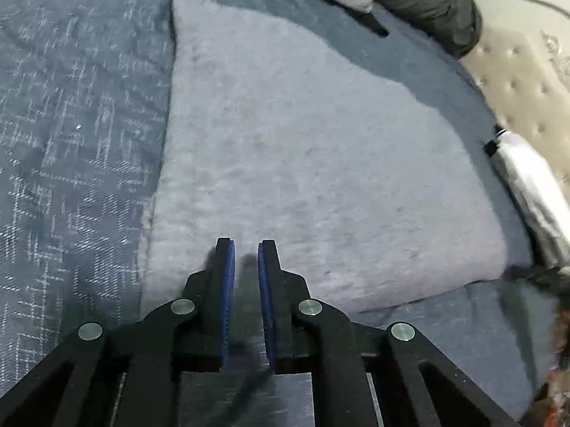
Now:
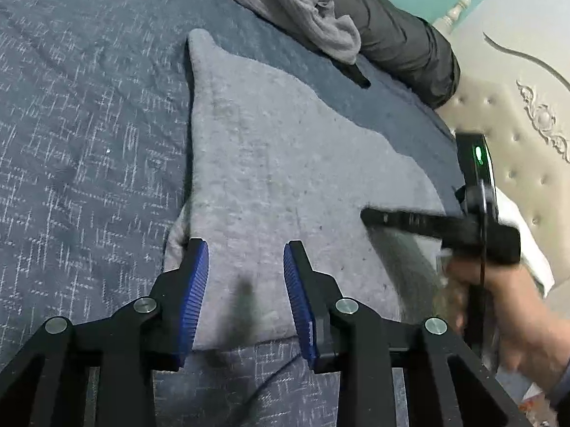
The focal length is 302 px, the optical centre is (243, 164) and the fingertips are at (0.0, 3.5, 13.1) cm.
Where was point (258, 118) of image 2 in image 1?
[250, 73]
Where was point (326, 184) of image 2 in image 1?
[333, 142]
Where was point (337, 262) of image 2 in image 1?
[341, 234]
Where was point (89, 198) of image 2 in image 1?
[58, 181]
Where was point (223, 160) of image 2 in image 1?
[199, 123]
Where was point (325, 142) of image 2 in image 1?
[335, 95]
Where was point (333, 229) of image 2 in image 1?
[338, 195]
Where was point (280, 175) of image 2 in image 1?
[273, 134]
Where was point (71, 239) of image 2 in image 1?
[39, 228]
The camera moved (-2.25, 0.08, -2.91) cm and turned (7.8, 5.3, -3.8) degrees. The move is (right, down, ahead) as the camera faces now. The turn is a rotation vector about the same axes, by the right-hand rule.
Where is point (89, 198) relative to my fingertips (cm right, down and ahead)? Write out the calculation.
In image 1: (58, 181)
Lens distortion: too large to triangulate
Depth by eye ≈ 15.2 cm
Right of the camera ≈ -8.6 cm
Down from the camera ≈ 1.9 cm
Offset = (right, down, depth) − fingertips = (-8.6, 1.9, 15.2) − (0.0, 3.5, 13.1) = (-8.6, -1.6, 2.1) cm
Between the fingers? no
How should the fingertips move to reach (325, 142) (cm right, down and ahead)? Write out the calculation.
In image 1: (335, 95)
Lens distortion: too large to triangulate
Depth by eye ≈ 32.6 cm
Right of the camera ≈ 9.2 cm
Down from the camera ≈ -2.5 cm
Offset = (right, down, depth) − fingertips = (9.2, -2.5, 32.6) − (0.0, 3.5, 13.1) = (9.2, -6.0, 19.5) cm
Between the fingers? no
